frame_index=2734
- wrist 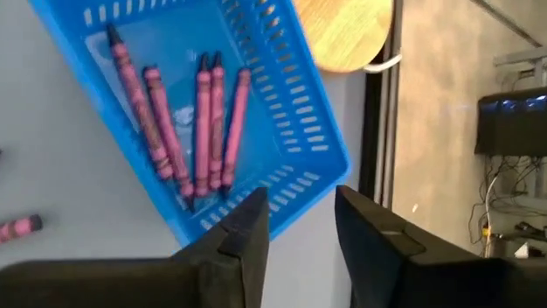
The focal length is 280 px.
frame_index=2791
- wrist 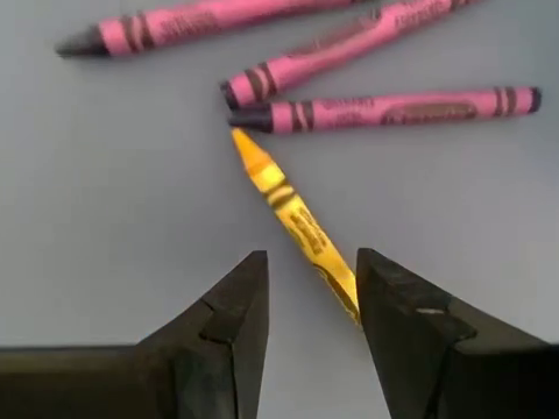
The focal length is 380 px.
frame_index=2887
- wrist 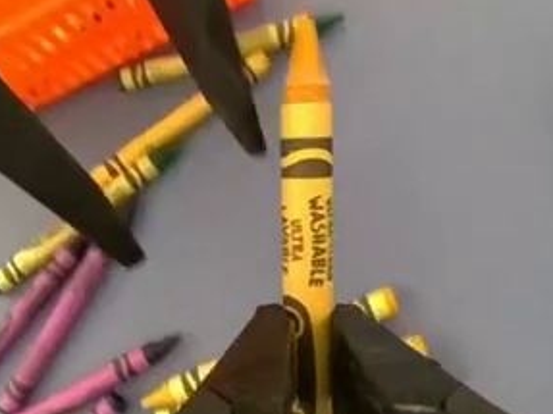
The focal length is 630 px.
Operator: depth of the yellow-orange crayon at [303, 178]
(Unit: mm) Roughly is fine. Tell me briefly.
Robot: I'd estimate 100 millimetres.
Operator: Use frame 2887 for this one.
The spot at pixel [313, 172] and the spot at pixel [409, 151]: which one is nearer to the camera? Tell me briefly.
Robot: The spot at pixel [313, 172] is the nearer one.
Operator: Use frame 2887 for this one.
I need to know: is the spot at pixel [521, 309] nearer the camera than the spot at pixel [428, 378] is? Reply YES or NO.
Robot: NO
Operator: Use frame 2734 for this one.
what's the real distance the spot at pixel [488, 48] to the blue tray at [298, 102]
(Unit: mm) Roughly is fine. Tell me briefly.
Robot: My estimate is 2861 millimetres.
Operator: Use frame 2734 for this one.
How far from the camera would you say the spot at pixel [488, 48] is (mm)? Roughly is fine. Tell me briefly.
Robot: I'd estimate 2307 millimetres.
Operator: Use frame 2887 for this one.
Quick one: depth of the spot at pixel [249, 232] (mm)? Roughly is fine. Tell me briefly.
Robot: Approximately 221 millimetres.
